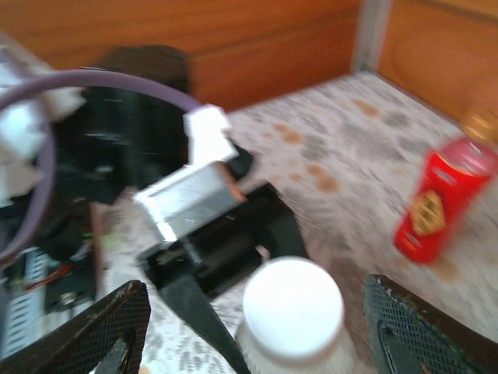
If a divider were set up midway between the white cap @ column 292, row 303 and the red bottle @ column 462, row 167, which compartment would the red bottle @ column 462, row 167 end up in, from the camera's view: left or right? right
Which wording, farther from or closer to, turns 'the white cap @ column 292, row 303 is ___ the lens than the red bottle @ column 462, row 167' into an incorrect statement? farther from
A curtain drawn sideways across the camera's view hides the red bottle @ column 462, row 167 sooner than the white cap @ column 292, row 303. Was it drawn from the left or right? right
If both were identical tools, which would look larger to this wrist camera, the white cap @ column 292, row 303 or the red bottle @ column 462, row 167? the white cap
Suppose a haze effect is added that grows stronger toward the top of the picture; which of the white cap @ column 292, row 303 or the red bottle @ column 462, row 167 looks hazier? the red bottle
